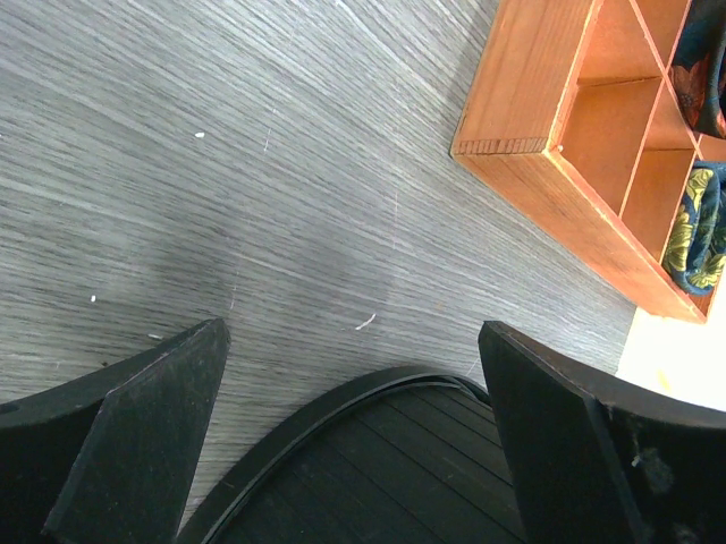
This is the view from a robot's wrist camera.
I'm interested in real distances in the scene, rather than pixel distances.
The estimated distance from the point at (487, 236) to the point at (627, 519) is 18.1 centimetres.
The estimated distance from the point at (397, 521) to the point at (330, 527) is 2.0 centimetres.
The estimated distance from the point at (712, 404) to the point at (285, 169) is 44.4 centimetres.
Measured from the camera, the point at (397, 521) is 13.3 centimetres away.
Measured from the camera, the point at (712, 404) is 39.4 centimetres away.
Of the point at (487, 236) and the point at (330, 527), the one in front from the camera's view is the point at (330, 527).
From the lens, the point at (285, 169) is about 15.6 centimetres away.
